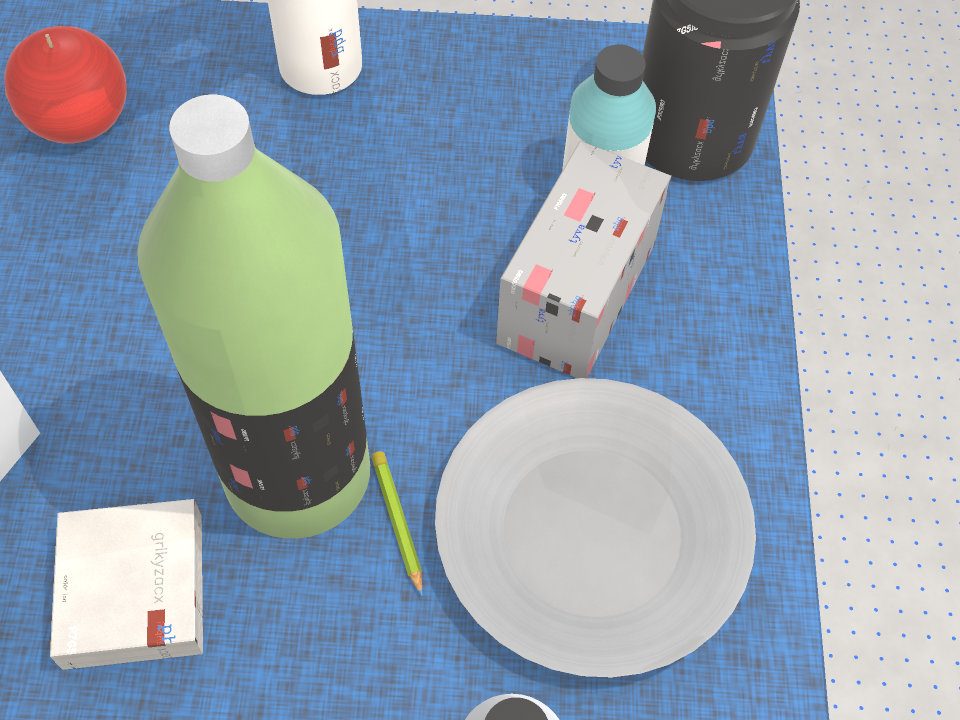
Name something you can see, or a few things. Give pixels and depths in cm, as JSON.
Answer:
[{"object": "plate", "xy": [595, 527], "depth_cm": 71.7}, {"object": "box", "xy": [127, 584], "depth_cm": 67.1}]

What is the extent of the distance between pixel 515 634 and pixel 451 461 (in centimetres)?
10.8

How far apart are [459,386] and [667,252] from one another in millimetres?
173

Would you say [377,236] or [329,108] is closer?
[377,236]

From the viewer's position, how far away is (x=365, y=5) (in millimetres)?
1961

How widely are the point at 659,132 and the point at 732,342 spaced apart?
0.151m

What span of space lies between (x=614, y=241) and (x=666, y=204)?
0.126 m

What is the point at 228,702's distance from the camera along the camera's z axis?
0.666 m

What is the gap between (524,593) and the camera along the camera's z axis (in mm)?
694

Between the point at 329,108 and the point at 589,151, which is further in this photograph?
the point at 329,108

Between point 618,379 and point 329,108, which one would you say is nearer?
point 618,379

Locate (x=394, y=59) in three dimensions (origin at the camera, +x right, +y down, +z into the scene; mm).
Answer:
(-63, -221, 904)

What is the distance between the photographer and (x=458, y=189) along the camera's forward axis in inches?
33.26

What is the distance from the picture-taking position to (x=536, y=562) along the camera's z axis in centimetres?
70.6

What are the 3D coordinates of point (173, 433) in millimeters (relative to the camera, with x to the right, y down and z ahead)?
(-187, 45, 747)

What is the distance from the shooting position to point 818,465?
157.0 centimetres

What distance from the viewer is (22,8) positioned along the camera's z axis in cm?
92.2

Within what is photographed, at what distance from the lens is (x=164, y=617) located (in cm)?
66.2
